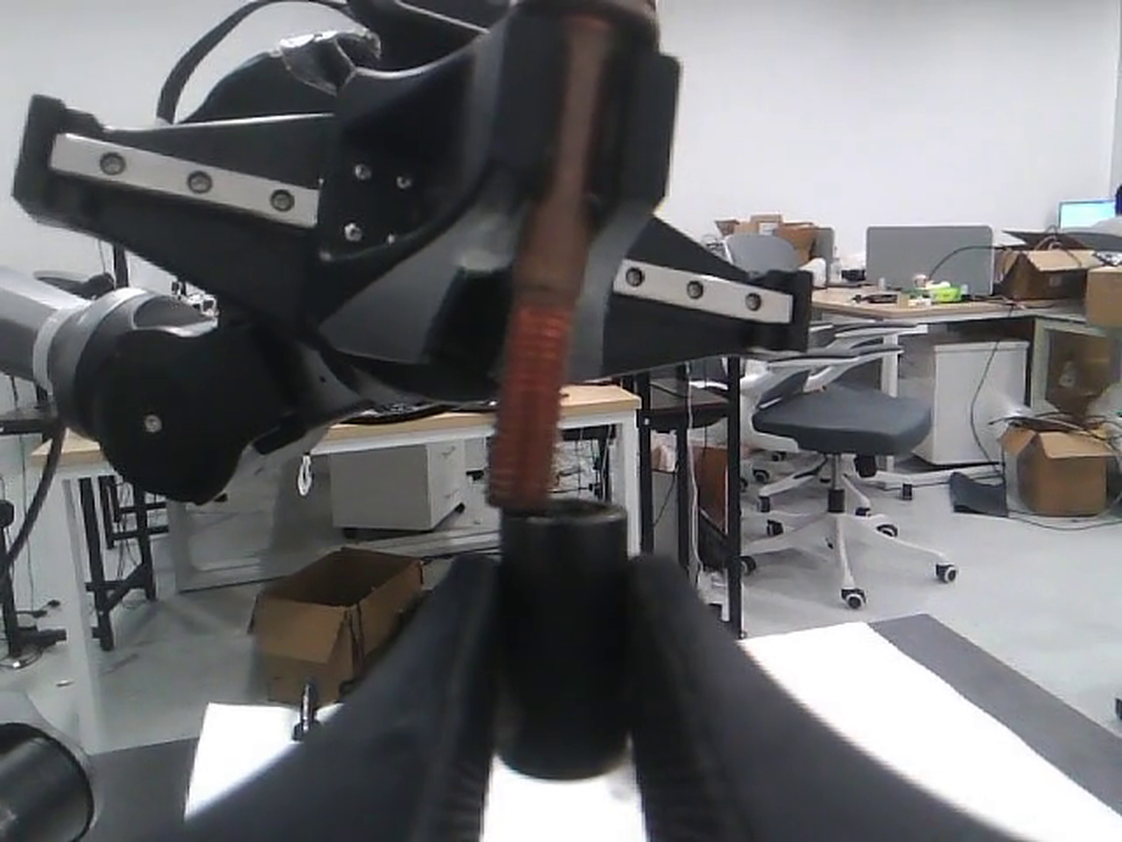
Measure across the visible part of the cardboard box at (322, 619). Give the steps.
True size ≈ 42.1 cm
Edges: (269, 686), (377, 552)
Size in the image = √((377 - 269)² + (686 - 552)²) = 172 px
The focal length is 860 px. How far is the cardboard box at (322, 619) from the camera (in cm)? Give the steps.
Depth = focal length × true size / size in the image = 860 × 42.1 / 172 = 210.5 cm
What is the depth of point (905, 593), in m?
2.50
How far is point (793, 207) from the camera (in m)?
4.67
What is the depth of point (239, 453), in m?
0.28
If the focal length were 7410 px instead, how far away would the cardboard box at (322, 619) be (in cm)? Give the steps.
Depth = focal length × true size / size in the image = 7410 × 42.1 / 172 = 1813.7 cm
